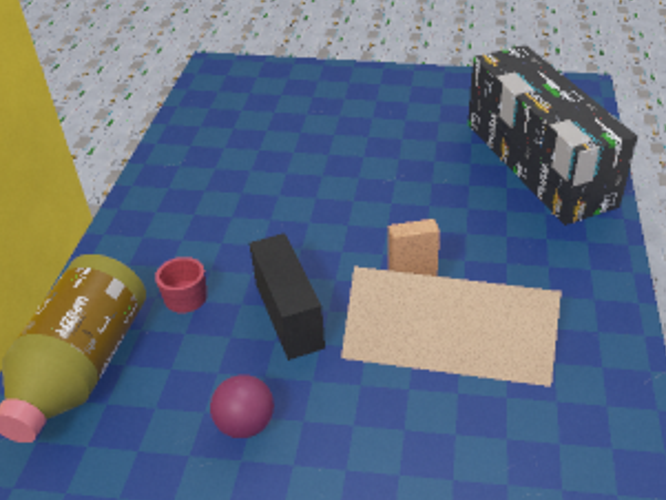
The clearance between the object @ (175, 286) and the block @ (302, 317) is 3.8 cm.
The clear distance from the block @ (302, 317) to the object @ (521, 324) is 1.4 cm.
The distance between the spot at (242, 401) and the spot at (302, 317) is 8.1 cm.
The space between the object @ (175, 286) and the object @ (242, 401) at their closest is 10.1 cm.
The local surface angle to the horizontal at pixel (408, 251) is 90 degrees.
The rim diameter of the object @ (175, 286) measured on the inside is 3.2 cm.
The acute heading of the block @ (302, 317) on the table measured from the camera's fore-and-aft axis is 17 degrees.
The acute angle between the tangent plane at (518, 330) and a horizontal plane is 39 degrees.
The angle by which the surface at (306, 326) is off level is 90 degrees.
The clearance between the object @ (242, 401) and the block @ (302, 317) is 4.2 cm.
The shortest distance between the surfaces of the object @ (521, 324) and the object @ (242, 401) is 6.9 cm.
